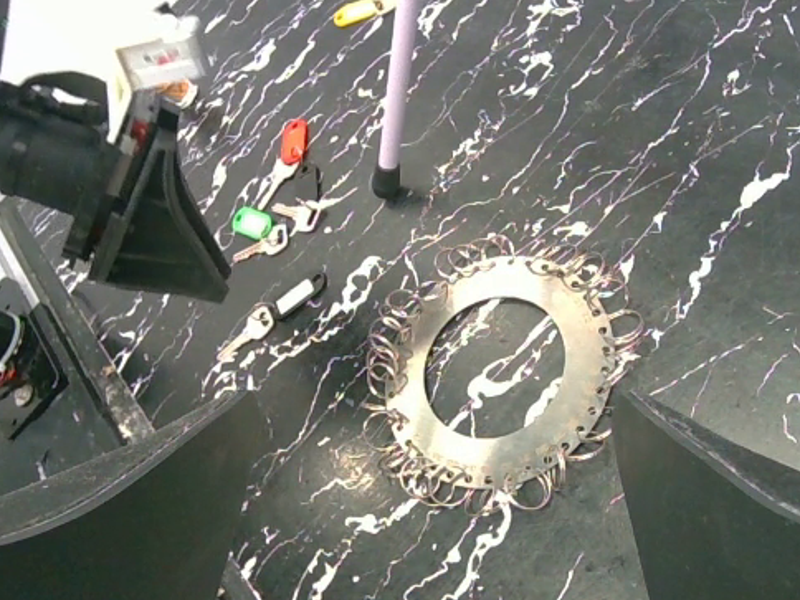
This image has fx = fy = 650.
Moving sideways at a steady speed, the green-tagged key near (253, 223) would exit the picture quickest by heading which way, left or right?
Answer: Left.
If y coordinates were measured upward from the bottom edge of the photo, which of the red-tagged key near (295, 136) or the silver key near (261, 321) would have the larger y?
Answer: The red-tagged key.
